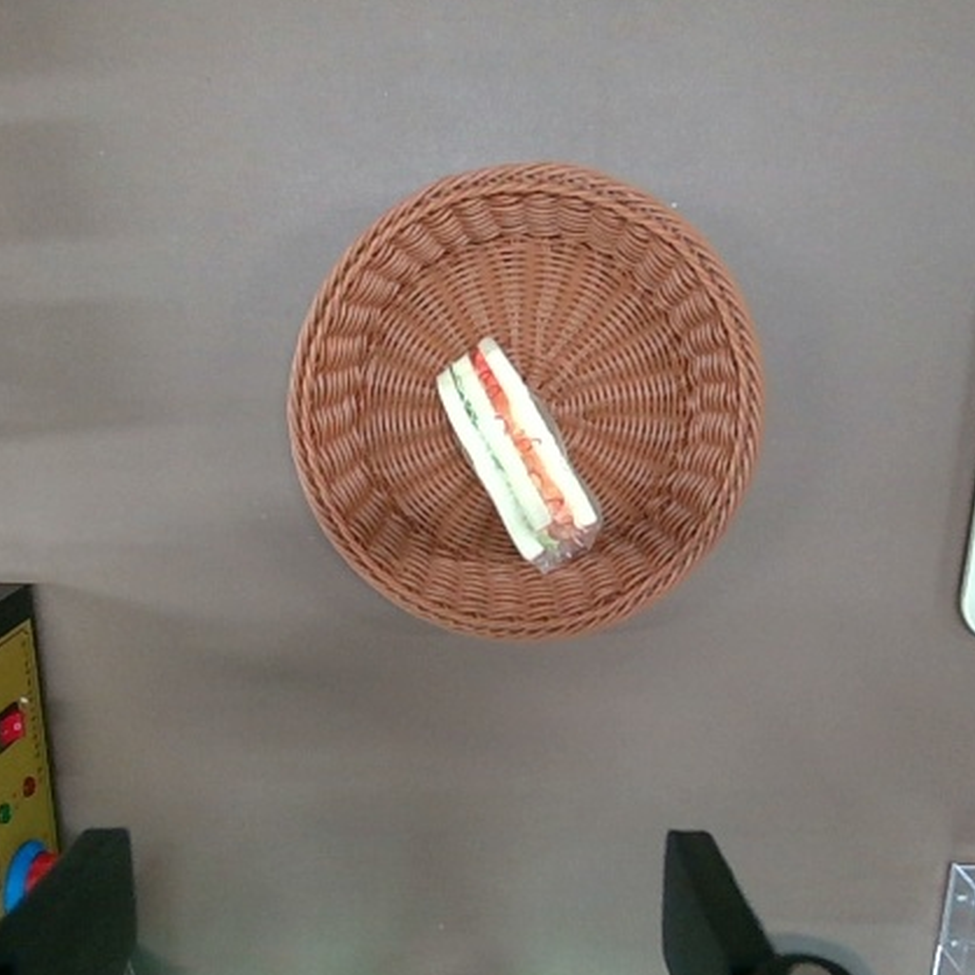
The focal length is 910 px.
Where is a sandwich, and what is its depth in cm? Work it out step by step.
Position in the image: (546, 509)
Edge pixels: (478, 477), (553, 434)
Apparent size = √((553 − 478)² + (477 − 434)²) = 86 px
Real size ≈ 5.0 cm
Depth = focal length × real size / apparent size = 910 × 5.0 / 86 = 52.9 cm
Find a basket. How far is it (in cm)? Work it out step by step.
Position in the image: (614, 309)
Edge pixels: (525, 164), (525, 637)
Apparent size = 637 − 164 = 473 px
Real size ≈ 29.2 cm
Depth = focal length × real size / apparent size = 910 × 29.2 / 473 = 56.2 cm
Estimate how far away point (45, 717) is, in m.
0.68
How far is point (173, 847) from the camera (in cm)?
70.6
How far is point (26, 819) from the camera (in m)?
0.64
